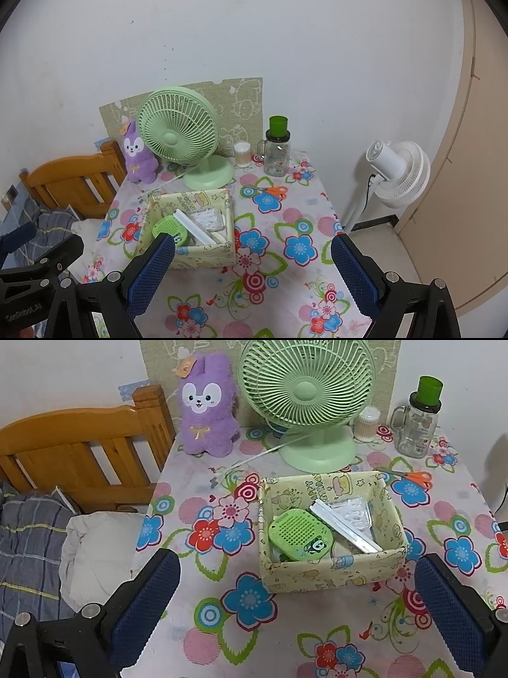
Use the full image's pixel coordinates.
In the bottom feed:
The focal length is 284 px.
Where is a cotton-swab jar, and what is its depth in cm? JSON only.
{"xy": [368, 423], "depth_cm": 62.6}
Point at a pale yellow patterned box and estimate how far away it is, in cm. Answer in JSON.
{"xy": [332, 572], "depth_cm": 34.9}
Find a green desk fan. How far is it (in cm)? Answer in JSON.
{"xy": [308, 388], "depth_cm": 40.5}
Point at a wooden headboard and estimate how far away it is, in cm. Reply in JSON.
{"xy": [71, 453], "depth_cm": 66.9}
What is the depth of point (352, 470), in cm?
59.2
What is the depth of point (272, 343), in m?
0.38
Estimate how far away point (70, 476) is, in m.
0.73
